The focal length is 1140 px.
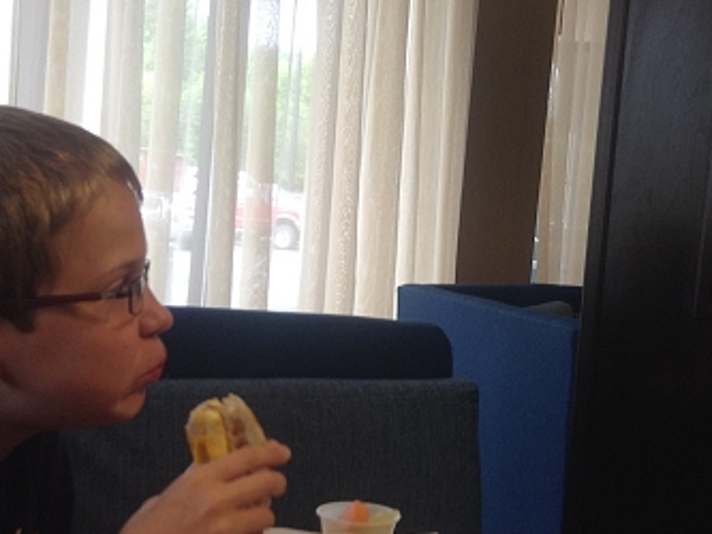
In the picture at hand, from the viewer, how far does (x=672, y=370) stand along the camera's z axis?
8.06 feet

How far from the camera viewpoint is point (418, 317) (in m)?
3.32

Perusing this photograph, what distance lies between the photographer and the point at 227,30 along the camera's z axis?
332 cm

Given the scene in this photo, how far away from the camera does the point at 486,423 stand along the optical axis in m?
2.86

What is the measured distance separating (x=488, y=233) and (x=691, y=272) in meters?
2.18

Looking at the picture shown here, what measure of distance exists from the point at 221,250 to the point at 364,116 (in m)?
0.89

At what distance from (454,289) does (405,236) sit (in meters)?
0.73

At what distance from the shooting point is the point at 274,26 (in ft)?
11.5

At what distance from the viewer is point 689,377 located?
96.0 inches

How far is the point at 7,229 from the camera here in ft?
3.01

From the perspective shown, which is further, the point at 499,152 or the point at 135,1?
the point at 499,152

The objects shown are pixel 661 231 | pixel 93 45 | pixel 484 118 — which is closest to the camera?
pixel 661 231

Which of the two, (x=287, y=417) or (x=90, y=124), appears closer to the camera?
(x=287, y=417)

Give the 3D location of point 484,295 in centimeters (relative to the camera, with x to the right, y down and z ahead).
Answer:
(42, 9, 369)

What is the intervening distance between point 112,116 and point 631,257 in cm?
143

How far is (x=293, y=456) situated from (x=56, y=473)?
0.51m

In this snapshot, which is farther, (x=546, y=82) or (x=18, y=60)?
(x=546, y=82)

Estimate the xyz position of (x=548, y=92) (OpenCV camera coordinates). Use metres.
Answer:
(0.82, -0.74, 4.80)

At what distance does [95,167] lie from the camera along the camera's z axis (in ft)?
3.20

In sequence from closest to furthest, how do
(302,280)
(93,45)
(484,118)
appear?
(93,45) < (302,280) < (484,118)

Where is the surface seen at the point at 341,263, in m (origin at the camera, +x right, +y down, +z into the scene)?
(-0.05, -0.01, 3.81)

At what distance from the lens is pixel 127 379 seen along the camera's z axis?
98cm

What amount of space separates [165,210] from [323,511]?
2057 millimetres
